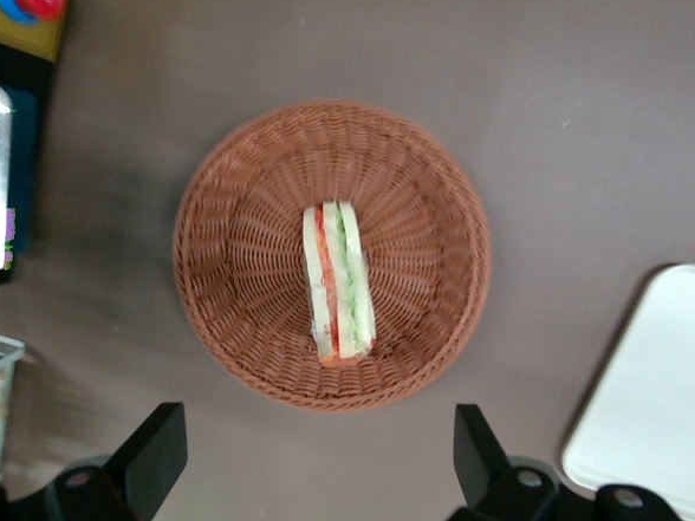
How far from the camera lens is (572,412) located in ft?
1.61

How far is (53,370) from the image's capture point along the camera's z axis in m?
0.53

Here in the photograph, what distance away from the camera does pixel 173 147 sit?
1.529ft

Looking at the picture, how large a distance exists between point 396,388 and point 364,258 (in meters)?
0.13

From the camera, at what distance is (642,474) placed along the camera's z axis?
1.624 ft

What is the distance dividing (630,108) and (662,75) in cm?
3.8

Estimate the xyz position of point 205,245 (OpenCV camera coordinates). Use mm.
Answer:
(-140, -15, 454)

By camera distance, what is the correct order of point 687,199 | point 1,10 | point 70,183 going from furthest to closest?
point 70,183 → point 687,199 → point 1,10

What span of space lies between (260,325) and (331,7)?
0.32 metres

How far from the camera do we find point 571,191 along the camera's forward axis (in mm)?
442

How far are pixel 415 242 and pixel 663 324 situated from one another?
0.882ft

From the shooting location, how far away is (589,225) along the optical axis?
1.468 ft

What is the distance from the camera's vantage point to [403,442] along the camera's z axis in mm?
516

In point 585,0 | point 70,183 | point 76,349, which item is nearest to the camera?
point 585,0

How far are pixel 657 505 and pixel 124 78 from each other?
515 millimetres

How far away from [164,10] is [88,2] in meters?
0.07

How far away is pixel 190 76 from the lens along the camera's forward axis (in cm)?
45.0

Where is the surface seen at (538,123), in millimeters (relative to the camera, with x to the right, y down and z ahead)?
(182, -130, 432)

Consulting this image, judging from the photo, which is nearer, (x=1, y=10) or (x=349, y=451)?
(x=1, y=10)

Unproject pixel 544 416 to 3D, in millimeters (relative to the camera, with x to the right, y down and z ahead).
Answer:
(216, 171, 495)

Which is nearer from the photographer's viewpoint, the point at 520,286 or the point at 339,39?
the point at 339,39

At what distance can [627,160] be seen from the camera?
0.43 meters

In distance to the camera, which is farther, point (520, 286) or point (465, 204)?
point (520, 286)
